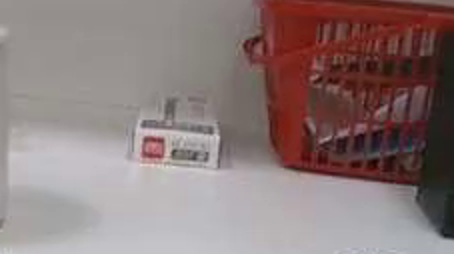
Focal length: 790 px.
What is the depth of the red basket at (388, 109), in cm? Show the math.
Real size ≈ 11.9 cm
Endpoints: (381, 178), (401, 3)
Size in pixels = √((401 − 381)² + (178 − 3)²) = 176 px
Depth = focal length × real size / size in pixels = 790 × 11.9 / 176 = 53.4 cm
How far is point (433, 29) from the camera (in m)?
0.479
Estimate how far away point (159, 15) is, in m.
0.688
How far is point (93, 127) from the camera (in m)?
0.611
